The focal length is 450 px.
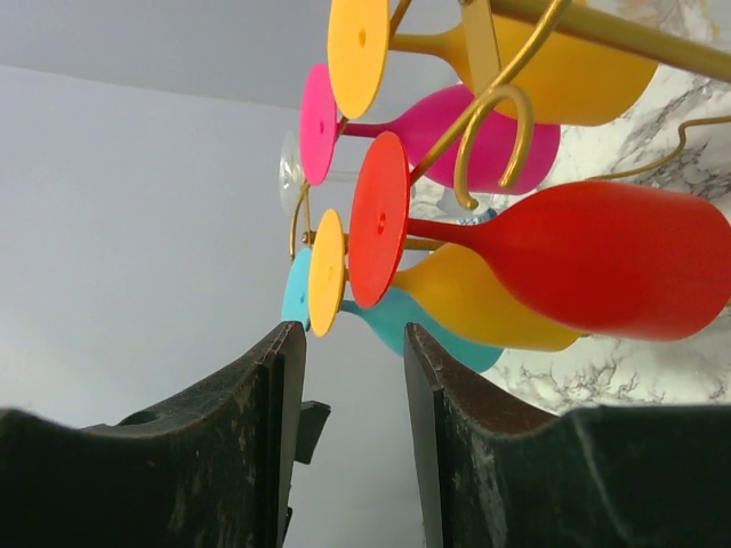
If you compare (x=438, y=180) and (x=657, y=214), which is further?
(x=438, y=180)

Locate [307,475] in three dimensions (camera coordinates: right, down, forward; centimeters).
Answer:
(-10.5, 33.9, 76.2)

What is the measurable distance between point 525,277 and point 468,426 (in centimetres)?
15.8

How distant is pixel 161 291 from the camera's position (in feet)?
2.41

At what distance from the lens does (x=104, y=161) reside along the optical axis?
73.9 centimetres

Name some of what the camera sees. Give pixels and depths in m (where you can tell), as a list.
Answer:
- rack [524,117]: 0.114 m
- red glass [605,267]

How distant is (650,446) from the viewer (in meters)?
0.03

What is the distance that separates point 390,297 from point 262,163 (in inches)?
22.99

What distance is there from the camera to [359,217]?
0.726ft

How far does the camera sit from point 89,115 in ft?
2.44

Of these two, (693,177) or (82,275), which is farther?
(82,275)

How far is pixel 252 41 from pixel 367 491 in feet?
2.56

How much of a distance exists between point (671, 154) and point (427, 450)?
1.471 ft

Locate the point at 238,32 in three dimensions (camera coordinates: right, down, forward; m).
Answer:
(-0.201, -0.377, 0.682)

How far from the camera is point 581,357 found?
1.659 feet

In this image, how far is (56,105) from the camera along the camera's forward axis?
0.73 meters

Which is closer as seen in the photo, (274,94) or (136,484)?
(136,484)

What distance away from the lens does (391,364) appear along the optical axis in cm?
84.9
